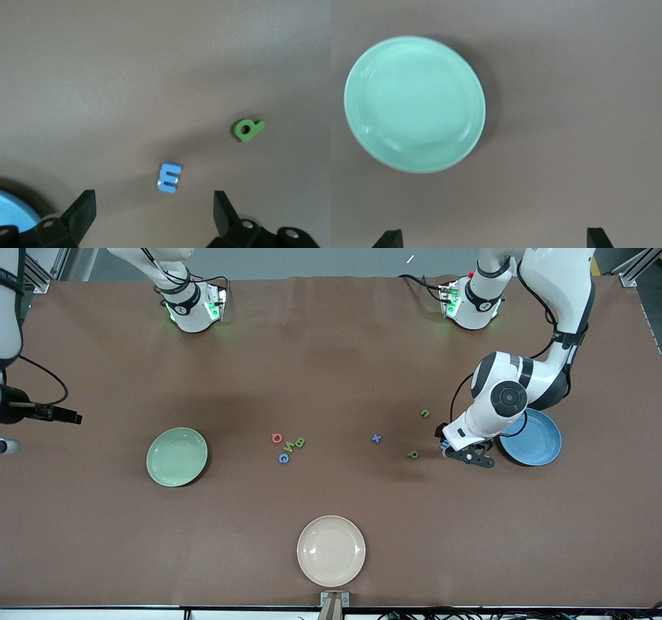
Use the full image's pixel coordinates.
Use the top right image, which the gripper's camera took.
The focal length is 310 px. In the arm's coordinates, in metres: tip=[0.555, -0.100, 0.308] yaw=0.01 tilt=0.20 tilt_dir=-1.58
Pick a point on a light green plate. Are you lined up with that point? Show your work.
Light green plate: at (414, 103)
Going straight down, the gripper lands at: (506, 95)
Gap right in the image ≈ -0.135 m
Gap up in the image ≈ -0.009 m
Image right, in the arm's axes = (cos(yaw), sin(yaw)) = (cos(0.01), sin(0.01)) = (1.000, 0.010)
Image up, in the arm's axes = (-sin(yaw), cos(yaw)) = (-0.010, 1.000)
Move = gap right * image right + gap up * image up = -0.135 * (1.000, 0.010) + (-0.009) * (-0.010, 1.000) = (-0.135, -0.010) m
Target = tip + move = (0.555, -0.100) + (-0.135, -0.010) = (0.420, -0.110) m
Length of the move = sqrt((-0.135)^2 + (-0.010)^2) = 0.135 m
Lined up (within 0.02 m)? 0.135 >= 0.02, so no
